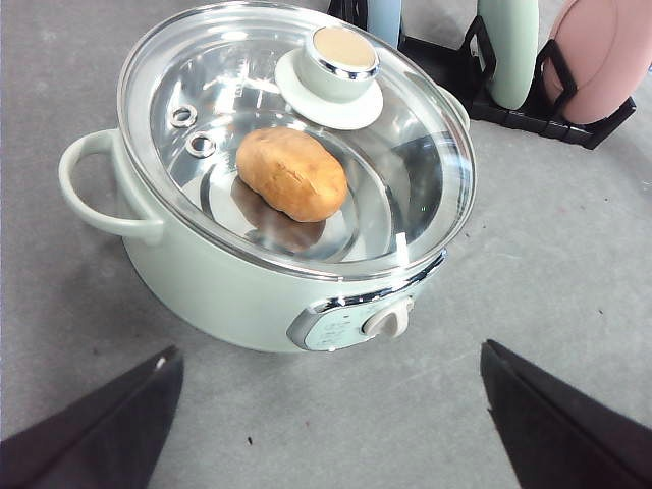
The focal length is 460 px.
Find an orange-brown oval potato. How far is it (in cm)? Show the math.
Pixel: (283, 163)
Edges: (249, 133), (335, 210)
Size in pixels = √((335 − 249)² + (210 − 133)²) = 115 px
Real size ≈ 9.0 cm
Distance = focal length × real size ÷ size in pixels = 460 × 9.0 ÷ 115 = 36.0 cm
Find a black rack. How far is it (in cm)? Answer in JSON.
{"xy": [455, 68], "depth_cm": 65.9}
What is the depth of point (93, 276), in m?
0.355
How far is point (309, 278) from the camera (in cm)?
25.3
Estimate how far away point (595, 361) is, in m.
0.466
